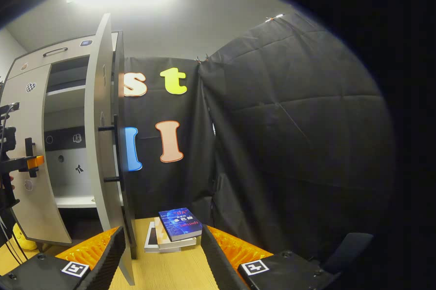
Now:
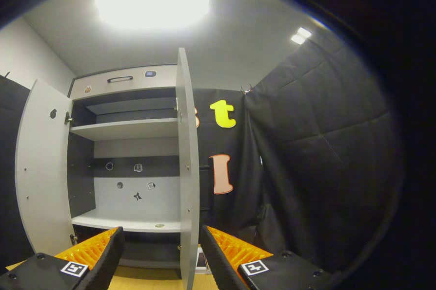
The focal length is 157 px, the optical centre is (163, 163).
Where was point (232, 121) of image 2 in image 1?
[183, 88]
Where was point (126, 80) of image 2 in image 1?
[60, 51]
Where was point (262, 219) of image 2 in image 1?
[217, 190]
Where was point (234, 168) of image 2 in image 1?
[184, 135]
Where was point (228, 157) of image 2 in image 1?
[178, 124]
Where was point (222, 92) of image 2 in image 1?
[175, 60]
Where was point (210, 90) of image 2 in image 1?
[162, 58]
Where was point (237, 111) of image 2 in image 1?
[189, 79]
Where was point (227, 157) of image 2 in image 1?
[175, 124]
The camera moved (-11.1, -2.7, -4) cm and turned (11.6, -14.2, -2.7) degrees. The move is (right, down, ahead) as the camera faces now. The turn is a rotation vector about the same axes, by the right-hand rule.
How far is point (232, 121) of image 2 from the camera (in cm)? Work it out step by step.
Match in image 1: (183, 88)
Lens distortion: too large to triangulate
Depth ≈ 114.2 cm
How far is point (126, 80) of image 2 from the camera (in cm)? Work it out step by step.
Match in image 1: (60, 51)
Lens distortion: too large to triangulate
Depth ≈ 57.0 cm
